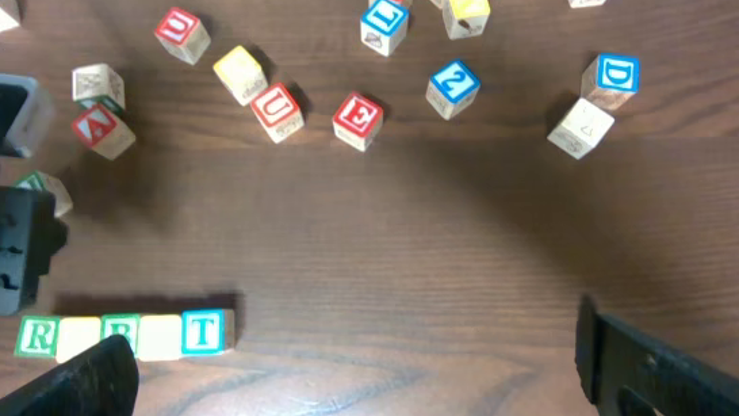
The straight-line distance between the shell-sided cube at <386, 16> and the yellow cube at <160, 328> is 0.299 m.
The width of the yellow cube at <160, 328> is 0.030 m.
The yellow cube at <160, 328> is at a depth of 0.310 m.
The real-world width of the shell-sided cube at <386, 16> is close to 0.039 m.
